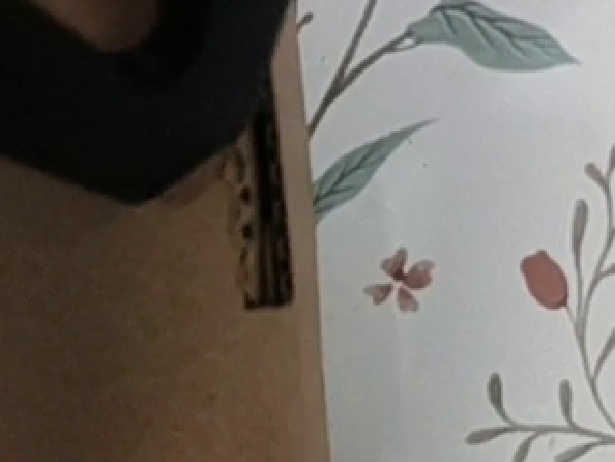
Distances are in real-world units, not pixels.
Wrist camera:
<question>Could you work out the distance between the spot at [390, 50] and the spot at [40, 293]?</question>
<answer>roughly 7.8cm</answer>
<question>Could you work out the distance between the spot at [344, 117] and the spot at [357, 54]?</question>
<answer>roughly 1.2cm</answer>
<question>Could you work out the distance between the spot at [587, 48] and the spot at [83, 231]?</question>
<answer>roughly 9.6cm</answer>
<question>Determine whether the spot at [344, 117] is positioned at a distance of less than 20cm from the camera.</question>
<answer>yes</answer>
<question>Depth of the spot at [40, 293] from the viewer?</question>
<answer>roughly 6.9cm</answer>
<question>whats closer to the camera the spot at [587, 48] or the spot at [83, 231]</question>
<answer>the spot at [83, 231]</answer>
<question>Depth estimate for the spot at [357, 54], please.</question>
<answer>roughly 12.2cm</answer>
